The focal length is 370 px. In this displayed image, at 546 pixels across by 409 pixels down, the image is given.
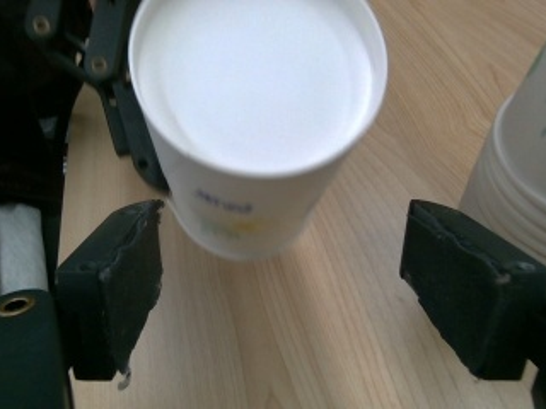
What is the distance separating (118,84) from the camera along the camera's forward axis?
0.120 meters

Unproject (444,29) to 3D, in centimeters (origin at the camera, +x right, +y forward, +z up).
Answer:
(14.6, 32.5, 15.0)

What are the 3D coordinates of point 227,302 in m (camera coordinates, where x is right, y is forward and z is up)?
(-0.027, 0.218, -0.058)

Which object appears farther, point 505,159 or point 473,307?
point 505,159

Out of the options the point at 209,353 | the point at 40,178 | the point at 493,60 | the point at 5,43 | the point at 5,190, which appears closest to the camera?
the point at 209,353

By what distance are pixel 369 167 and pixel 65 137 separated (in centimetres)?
30.9

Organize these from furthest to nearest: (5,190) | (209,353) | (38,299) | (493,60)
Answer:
(5,190), (493,60), (209,353), (38,299)

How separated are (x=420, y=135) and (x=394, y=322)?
135mm

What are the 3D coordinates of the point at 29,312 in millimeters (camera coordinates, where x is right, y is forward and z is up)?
(-42, 61, -19)

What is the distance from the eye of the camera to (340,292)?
0.210 meters

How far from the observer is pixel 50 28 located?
0.400 feet

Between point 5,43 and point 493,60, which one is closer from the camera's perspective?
point 5,43

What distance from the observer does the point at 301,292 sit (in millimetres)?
214

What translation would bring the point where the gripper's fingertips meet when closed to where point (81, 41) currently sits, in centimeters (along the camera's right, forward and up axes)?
(-6.9, 1.3, 6.6)

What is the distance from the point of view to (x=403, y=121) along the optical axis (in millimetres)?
273

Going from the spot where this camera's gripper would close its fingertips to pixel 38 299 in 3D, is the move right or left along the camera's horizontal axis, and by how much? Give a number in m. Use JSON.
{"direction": "left", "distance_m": 0.045}

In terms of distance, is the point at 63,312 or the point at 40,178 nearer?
the point at 63,312

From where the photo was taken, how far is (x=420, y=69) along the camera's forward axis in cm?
30.1

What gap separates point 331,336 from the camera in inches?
7.75

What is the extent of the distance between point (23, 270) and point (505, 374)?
30.6 centimetres

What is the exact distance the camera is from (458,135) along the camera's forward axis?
0.258m

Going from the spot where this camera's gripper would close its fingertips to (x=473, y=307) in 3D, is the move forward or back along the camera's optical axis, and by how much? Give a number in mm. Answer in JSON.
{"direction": "back", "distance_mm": 37}

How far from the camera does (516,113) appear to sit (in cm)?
11.7

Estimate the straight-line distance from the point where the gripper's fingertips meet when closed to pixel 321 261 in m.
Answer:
0.115

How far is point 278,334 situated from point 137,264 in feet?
0.458

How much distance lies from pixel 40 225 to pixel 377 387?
0.307m

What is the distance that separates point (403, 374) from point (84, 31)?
0.661 feet
